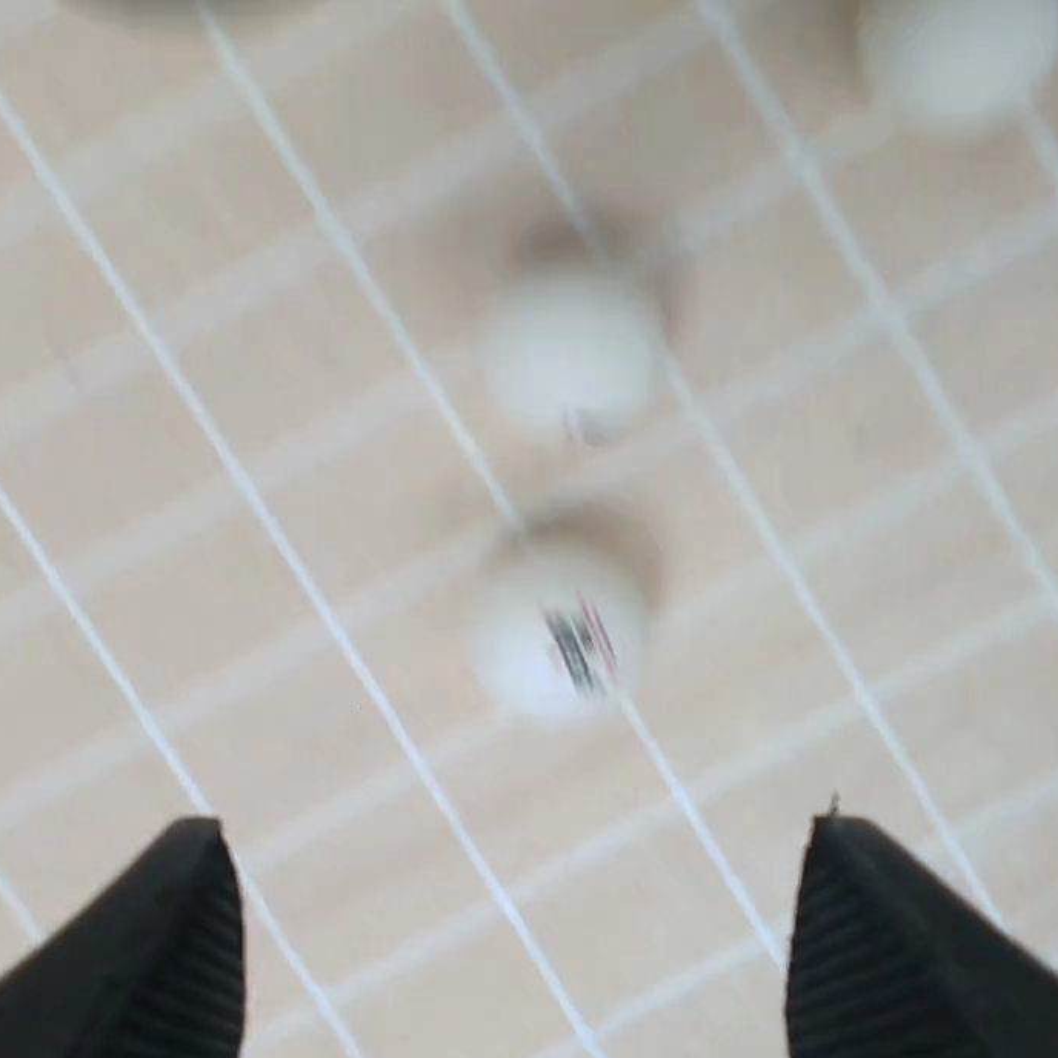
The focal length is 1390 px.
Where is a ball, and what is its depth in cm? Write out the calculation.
Location: (958, 56)
Opposite edges: (861, 69), (1051, 69)
Apparent size = 1051 - 861 = 190 px
True size ≈ 3.7 cm
Distance from the camera = focal length × true size / apparent size = 1390 × 3.7 / 190 = 27.1 cm
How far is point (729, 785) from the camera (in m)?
0.325
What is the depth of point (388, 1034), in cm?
32.9
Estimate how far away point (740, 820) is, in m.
0.325
